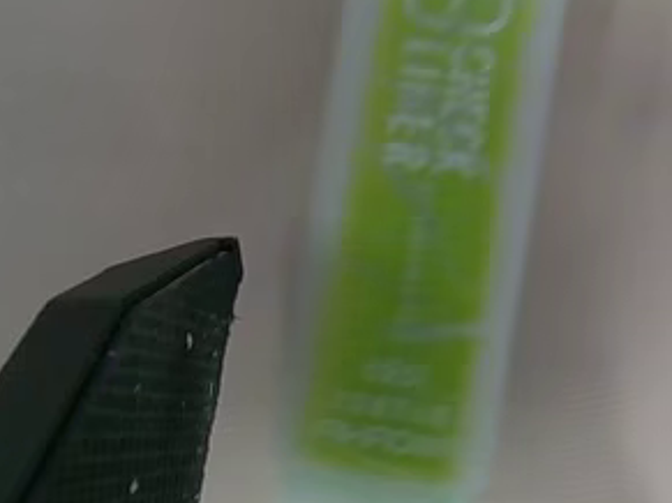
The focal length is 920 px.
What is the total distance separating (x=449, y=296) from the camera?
3.75 inches

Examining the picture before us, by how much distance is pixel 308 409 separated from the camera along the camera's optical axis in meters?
0.100

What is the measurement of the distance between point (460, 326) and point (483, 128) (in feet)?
0.069

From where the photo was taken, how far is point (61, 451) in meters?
0.066

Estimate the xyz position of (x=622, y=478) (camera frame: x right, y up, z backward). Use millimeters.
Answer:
(35, -28, -111)

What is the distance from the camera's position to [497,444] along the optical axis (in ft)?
0.358

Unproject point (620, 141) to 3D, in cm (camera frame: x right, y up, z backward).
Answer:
(3.4, 1.3, -10.6)

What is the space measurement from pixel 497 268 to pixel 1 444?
0.051m

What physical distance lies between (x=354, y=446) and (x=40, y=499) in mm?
42

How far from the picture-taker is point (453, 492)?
101mm

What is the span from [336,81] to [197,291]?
0.027 m

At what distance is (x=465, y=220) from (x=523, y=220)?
12 millimetres

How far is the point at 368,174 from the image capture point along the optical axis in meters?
0.095

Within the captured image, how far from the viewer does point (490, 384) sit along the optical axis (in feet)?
0.337

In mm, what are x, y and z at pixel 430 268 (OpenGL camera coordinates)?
(10, -2, -95)

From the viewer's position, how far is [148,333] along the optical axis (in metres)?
0.080

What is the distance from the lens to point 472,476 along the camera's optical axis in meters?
0.102
